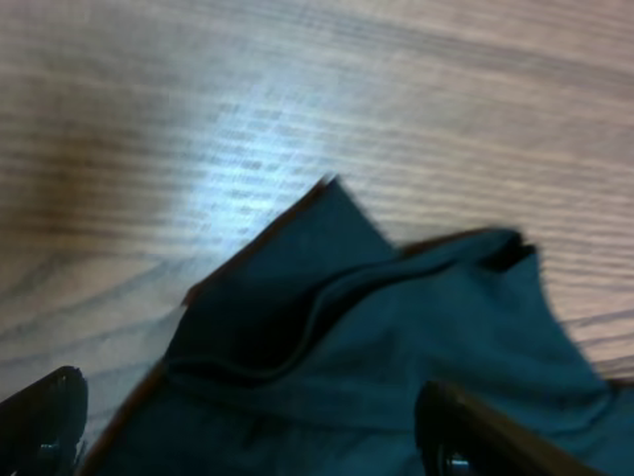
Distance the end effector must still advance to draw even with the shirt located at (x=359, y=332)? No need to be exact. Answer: approximately 6cm
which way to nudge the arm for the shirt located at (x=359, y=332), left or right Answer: right
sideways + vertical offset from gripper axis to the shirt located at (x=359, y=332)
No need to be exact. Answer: 4cm right; 3cm down
